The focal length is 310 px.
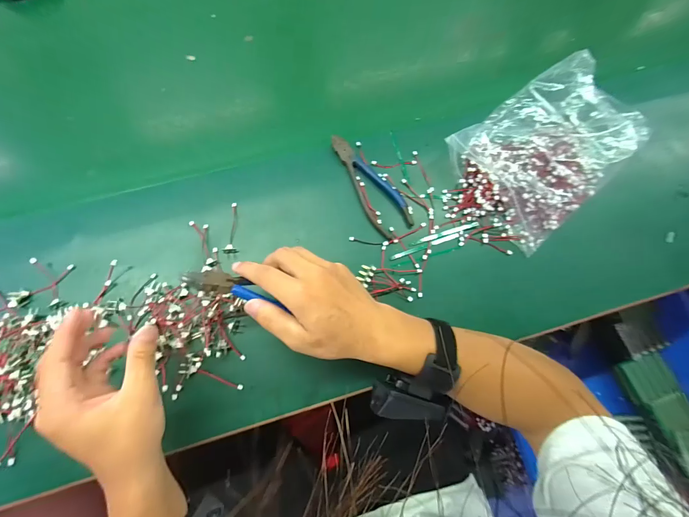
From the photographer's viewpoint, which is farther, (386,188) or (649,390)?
(649,390)

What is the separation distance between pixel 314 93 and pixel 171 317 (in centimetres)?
87.2

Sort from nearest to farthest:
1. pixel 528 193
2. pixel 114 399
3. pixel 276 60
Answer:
pixel 114 399 → pixel 528 193 → pixel 276 60

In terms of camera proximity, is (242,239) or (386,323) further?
(242,239)

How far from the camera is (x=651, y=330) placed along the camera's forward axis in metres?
0.659

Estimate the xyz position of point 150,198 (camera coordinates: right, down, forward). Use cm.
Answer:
(-23.2, -7.1, 37.4)

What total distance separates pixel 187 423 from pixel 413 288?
0.905 ft

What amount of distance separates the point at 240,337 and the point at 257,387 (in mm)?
55

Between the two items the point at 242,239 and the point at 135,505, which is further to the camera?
the point at 242,239

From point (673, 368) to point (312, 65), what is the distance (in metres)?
1.167

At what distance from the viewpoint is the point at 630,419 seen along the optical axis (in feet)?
2.338

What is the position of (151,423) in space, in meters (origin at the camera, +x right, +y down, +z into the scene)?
(-0.152, 0.130, 0.247)

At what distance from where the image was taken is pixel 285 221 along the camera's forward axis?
0.373 metres

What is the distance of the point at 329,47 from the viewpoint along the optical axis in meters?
0.951

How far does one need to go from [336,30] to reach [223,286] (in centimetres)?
97.1

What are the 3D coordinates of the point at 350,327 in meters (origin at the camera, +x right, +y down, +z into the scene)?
(0.005, 0.058, 0.264)

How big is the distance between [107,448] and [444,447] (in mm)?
515

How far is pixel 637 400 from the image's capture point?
672 millimetres

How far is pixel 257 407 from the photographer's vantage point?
1.074 ft

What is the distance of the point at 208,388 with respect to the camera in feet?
1.070

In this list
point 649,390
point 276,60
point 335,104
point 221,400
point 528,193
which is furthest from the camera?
point 335,104

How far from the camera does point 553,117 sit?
41.0 centimetres

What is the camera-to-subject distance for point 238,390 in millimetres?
326
